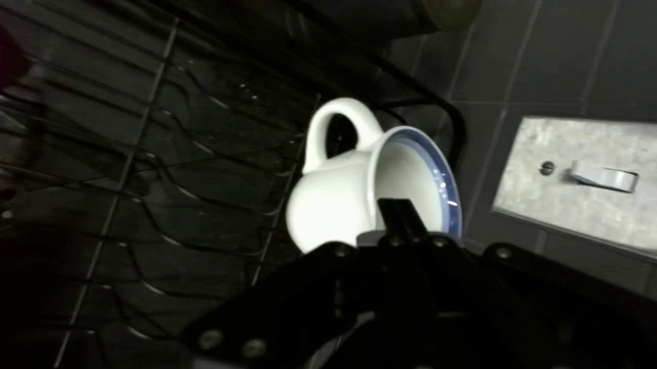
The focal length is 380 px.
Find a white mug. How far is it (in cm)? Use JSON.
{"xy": [341, 197], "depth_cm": 22.7}
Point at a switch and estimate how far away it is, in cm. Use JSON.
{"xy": [605, 177], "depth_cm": 19.6}
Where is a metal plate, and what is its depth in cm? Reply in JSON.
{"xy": [575, 207], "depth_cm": 20.6}
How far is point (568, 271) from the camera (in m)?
0.11
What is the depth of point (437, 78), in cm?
31.0
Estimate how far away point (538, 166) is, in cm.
22.7
